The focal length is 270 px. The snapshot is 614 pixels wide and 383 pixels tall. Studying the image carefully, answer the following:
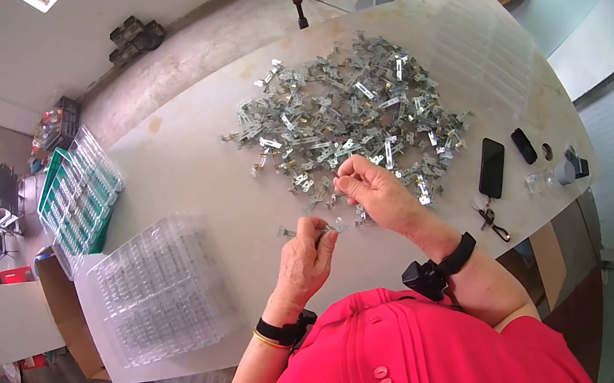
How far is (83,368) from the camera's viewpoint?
1031mm

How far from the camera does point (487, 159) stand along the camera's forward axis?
63.8 centimetres

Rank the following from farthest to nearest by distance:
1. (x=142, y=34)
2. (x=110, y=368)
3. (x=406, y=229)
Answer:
(x=142, y=34) > (x=110, y=368) > (x=406, y=229)

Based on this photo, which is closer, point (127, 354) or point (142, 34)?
point (127, 354)

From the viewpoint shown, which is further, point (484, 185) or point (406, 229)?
point (484, 185)

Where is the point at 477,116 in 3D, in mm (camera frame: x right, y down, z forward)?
(498, -235, 652)

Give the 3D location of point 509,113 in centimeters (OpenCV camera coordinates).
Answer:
(62.6, -26.3, 63.7)

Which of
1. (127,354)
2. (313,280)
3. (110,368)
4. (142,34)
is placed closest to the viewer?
(313,280)

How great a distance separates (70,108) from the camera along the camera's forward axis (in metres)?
1.835

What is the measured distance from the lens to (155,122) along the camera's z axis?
32.57 inches

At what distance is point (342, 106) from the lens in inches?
28.93

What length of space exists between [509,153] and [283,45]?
0.782m

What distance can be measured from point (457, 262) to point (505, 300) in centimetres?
10.1

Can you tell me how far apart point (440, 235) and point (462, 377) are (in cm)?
18.3

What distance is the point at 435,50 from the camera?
2.150 ft

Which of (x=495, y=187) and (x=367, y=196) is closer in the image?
(x=367, y=196)

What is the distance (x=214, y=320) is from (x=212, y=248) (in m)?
0.219

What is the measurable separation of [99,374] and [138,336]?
3.951ft

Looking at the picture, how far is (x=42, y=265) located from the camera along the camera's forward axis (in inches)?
48.13

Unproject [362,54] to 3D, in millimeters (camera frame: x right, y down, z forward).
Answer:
(172, -418, 732)

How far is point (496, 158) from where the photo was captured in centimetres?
63.6

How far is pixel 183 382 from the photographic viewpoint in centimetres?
81.0

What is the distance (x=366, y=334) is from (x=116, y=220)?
951 millimetres
